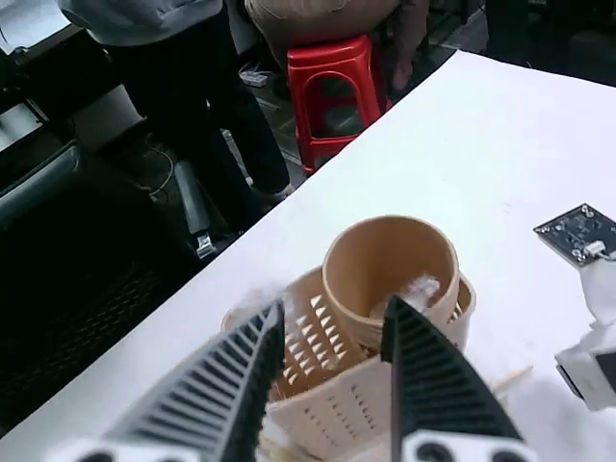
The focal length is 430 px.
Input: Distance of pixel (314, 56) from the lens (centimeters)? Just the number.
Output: 120.5
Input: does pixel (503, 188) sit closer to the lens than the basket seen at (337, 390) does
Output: no
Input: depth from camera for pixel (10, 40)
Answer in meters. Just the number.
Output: 1.310
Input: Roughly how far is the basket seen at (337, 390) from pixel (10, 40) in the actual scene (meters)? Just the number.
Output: 1.554
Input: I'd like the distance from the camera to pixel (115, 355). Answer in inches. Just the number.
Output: 19.0
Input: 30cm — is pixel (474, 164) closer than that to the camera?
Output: no
